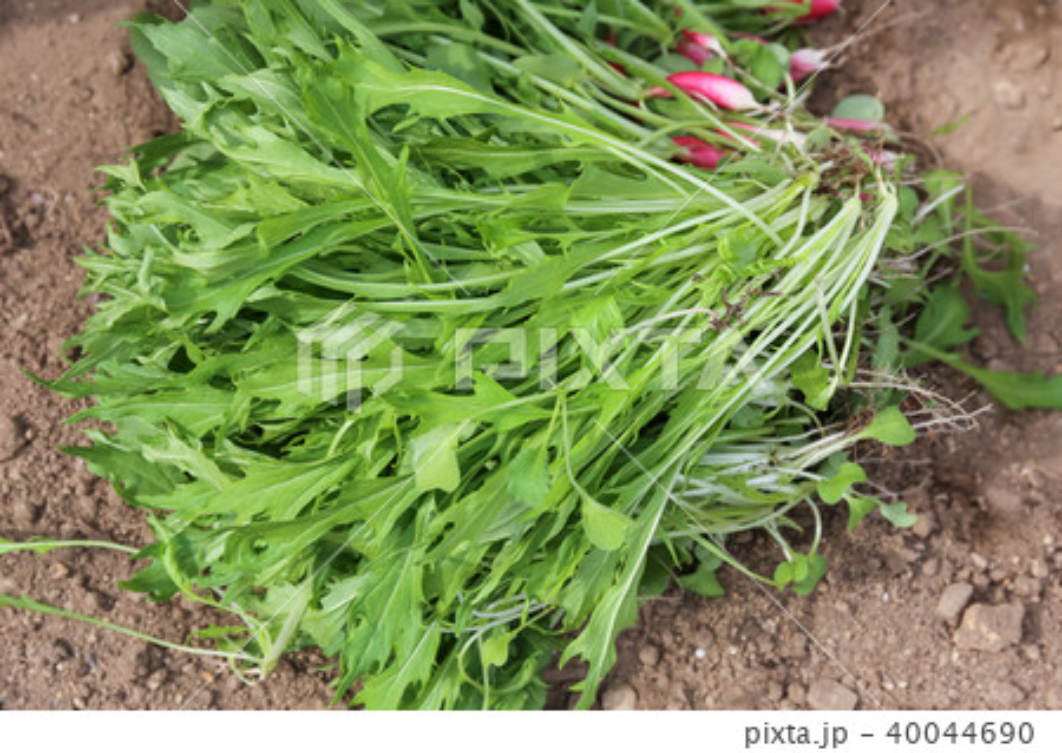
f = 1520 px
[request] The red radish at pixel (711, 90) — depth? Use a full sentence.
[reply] As far as I can tell, the red radish at pixel (711, 90) is 60.1 cm from the camera.
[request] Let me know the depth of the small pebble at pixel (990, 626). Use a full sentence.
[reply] The z-distance from the camera to the small pebble at pixel (990, 626) is 59.5 cm.
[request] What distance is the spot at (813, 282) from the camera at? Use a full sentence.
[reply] Seen from the camera, the spot at (813, 282) lies at a depth of 54.3 cm.
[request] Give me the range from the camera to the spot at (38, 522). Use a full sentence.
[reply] The spot at (38, 522) has a depth from the camera of 60.3 cm.
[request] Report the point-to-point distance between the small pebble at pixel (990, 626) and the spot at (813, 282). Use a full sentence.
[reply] Between the small pebble at pixel (990, 626) and the spot at (813, 282), the distance is 16.2 cm.
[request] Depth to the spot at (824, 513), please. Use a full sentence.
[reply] The distance between the lens and the spot at (824, 513) is 61.5 cm.
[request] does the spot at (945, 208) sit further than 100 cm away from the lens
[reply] No.
